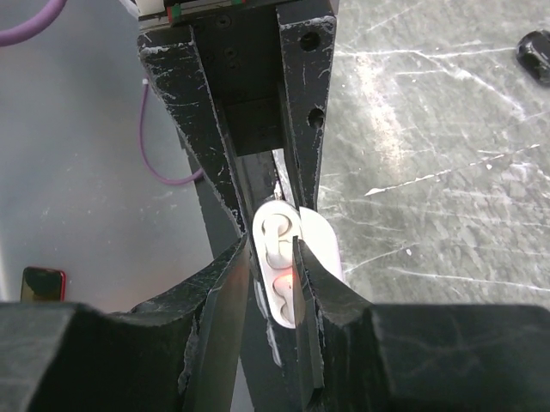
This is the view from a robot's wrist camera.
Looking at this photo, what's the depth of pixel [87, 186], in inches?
Depth: 20.5 in.
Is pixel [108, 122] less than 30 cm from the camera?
no
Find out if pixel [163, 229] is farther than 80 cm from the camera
no
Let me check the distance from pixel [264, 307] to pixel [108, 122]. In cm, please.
Somewhere around 36.8 cm.
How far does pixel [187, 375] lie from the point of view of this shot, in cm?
Depth: 6.2 cm.
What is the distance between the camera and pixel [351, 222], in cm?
It's 44.0 cm away.
